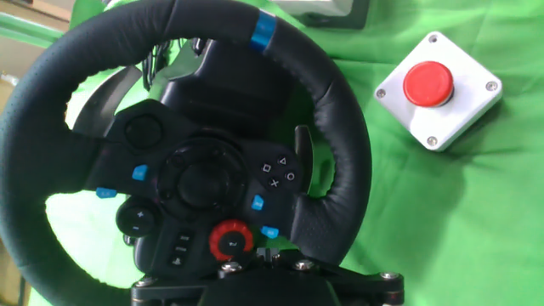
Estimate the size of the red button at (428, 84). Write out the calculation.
Actual size ≈ 3.4 cm
Edge pixels: (428, 61), (428, 107)
Size in pixels = 107 - 61 = 46 px
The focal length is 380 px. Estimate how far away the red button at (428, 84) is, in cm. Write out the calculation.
Distance from the camera = focal length · actual size / size in pixels = 380 · 3.4 / 46 = 28.1 cm
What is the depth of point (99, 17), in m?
0.24
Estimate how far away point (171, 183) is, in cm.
29.7
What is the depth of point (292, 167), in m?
0.31
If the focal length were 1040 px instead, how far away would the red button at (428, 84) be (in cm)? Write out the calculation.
Distance from the camera = focal length · actual size / size in pixels = 1040 · 3.4 / 46 = 76.9 cm
